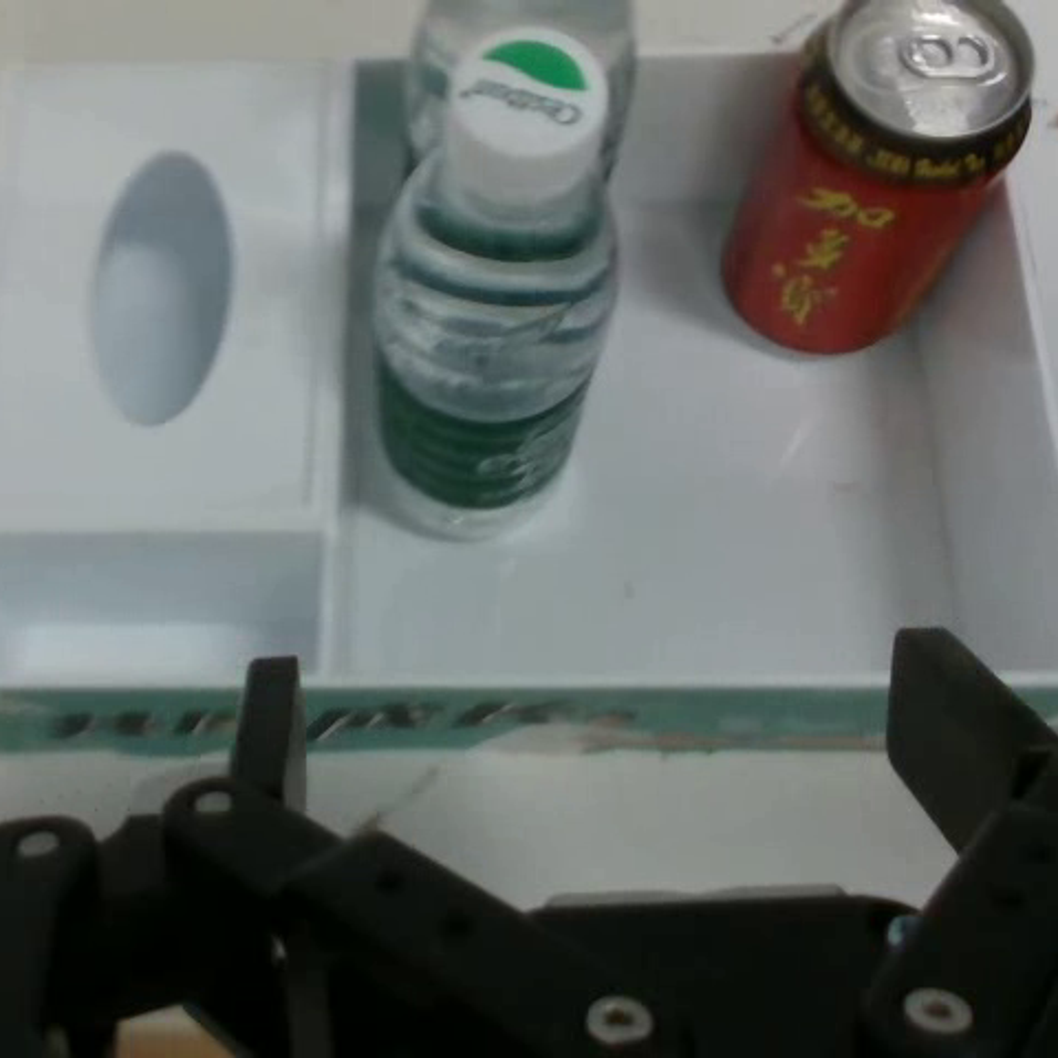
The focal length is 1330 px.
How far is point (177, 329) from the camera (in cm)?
38.3
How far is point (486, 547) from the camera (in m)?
0.428
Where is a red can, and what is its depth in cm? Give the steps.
Pixel: (873, 186)
Opposite edges: (781, 127), (982, 211)
Apparent span = sqrt((982 - 781)**2 + (211 - 127)**2) = 218 px
True span ~ 6.1 cm
Distance from the camera = focal length * true span / apparent span = 1330 * 6.1 / 218 = 37.2 cm
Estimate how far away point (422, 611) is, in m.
0.421
